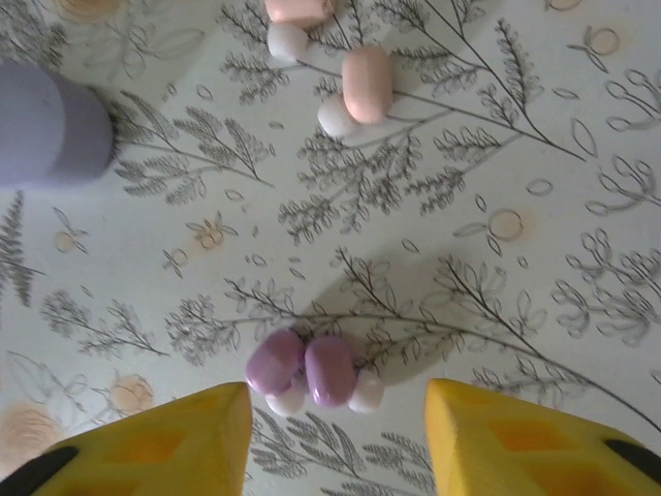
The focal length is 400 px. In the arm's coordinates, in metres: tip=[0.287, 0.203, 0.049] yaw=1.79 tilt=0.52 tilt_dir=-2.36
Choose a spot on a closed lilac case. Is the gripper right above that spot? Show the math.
Closed lilac case: pixel (46, 124)
Spot straight below the gripper: (370, 359)
Error right in the picture ≈ -0.094 m
Error up in the picture ≈ 0.075 m
Picture right, in the arm's axes = (cos(yaw), sin(yaw)) = (cos(1.79), sin(1.79)) = (-0.217, 0.976)
Picture up, in the arm's axes = (-sin(yaw), cos(yaw)) = (-0.976, -0.217)
Move = error right · picture right + error up · picture up = -0.094 · (-0.217, 0.976) + 0.075 · (-0.976, -0.217) = (-0.053, -0.108) m
Goal = tip + move = (0.287, 0.203) + (-0.053, -0.108) = (0.234, 0.095) m
Length of the move = √((-0.053)² + (-0.108)²) = 0.120 m
Lined up (within 0.02 m)? 0.120 ≥ 0.02, so no
